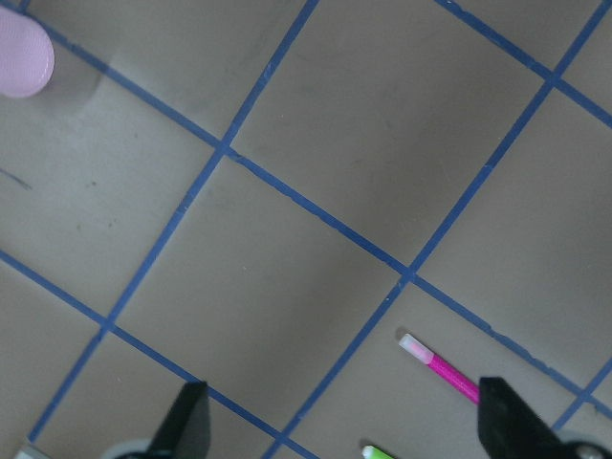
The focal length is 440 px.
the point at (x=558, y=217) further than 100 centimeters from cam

No

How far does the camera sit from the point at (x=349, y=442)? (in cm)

50.9 centimeters

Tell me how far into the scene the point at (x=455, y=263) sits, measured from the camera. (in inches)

18.5 inches

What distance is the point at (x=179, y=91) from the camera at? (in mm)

455 millimeters

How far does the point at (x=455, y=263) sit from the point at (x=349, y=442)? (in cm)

23.8 centimeters

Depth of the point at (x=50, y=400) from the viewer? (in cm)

51.9 centimeters

